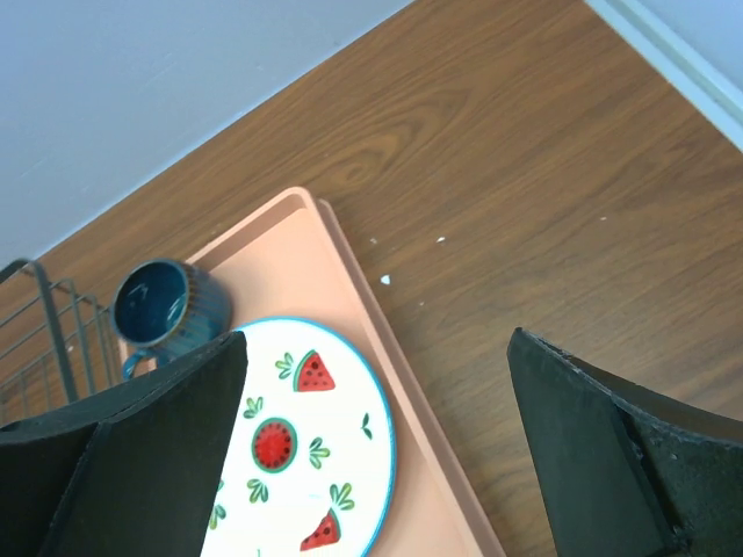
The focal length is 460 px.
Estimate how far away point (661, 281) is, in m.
0.31
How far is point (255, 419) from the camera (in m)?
0.36
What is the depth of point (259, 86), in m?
0.49
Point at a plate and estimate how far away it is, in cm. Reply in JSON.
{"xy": [290, 454], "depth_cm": 33.8}
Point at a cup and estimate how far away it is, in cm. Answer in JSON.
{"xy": [163, 308], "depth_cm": 39.8}
